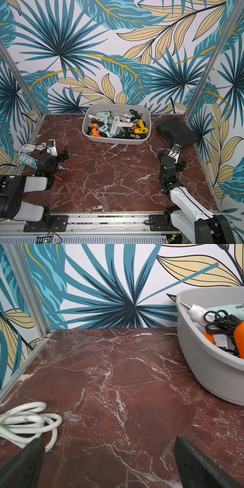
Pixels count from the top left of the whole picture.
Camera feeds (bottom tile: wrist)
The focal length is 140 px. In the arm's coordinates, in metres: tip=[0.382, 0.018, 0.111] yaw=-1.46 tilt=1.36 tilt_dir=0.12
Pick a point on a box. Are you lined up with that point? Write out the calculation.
Box: pixel (230, 383)
Spot straight below the gripper: (111, 484)
Offset right in the image ≈ 0.166 m
Offset up in the image ≈ 0.089 m
Image right, in the arm's axes = (cos(yaw), sin(yaw)) = (cos(-1.46), sin(-1.46)) = (0.111, -0.994)
Image up, in the arm's axes = (-sin(yaw), cos(yaw)) = (0.994, 0.111)
Move = offset right × image right + offset up × image up = 0.166 × (0.111, -0.994) + 0.089 × (0.994, 0.111) = (0.107, -0.155) m
Target = tip + move = (0.382, 0.018) + (0.107, -0.155) = (0.489, -0.137) m
Length of the move = √(0.107² + (-0.155)²) = 0.188 m
Lined up (within 0.02 m)? 0.188 ≥ 0.02, so no
